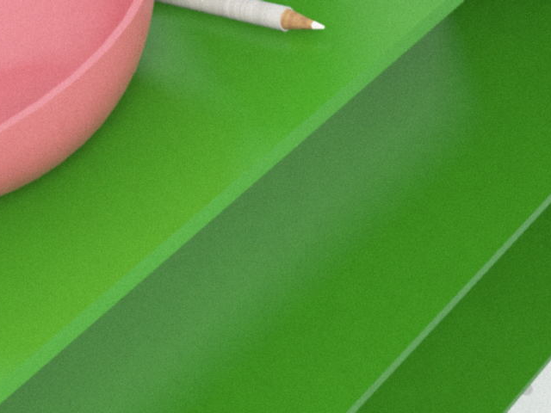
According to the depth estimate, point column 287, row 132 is 234 millimeters from the camera.
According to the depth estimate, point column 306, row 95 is 243 millimeters from the camera.
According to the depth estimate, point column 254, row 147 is 234 millimeters from the camera.
